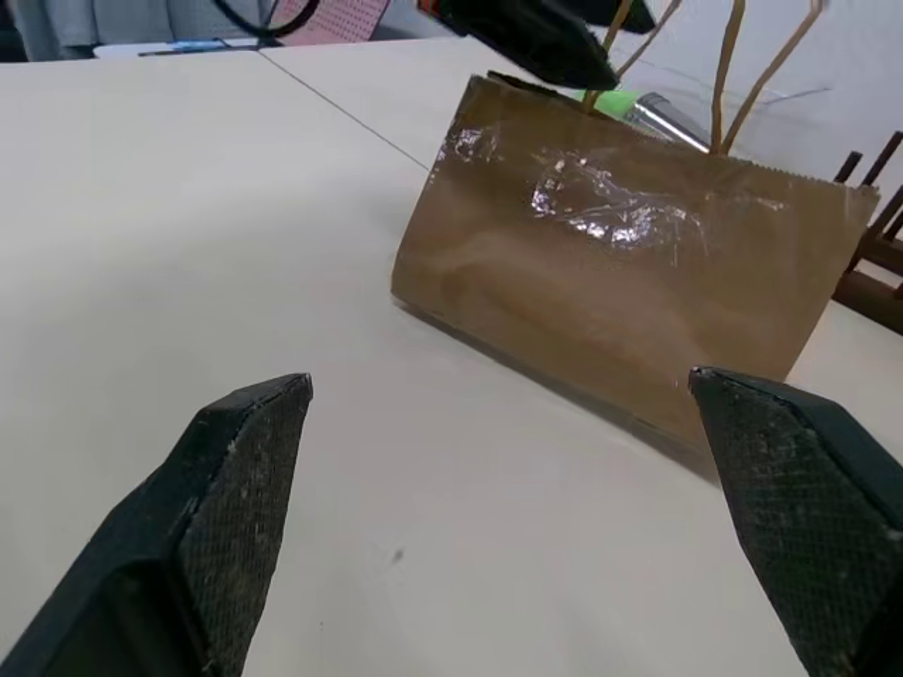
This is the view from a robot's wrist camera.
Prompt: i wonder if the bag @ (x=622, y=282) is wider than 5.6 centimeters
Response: Yes

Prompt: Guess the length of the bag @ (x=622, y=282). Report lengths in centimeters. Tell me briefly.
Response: The longest side of the bag @ (x=622, y=282) is approximately 19.8 centimeters.

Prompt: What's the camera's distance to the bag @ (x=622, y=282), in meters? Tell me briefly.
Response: The bag @ (x=622, y=282) is at a depth of 0.265 meters.

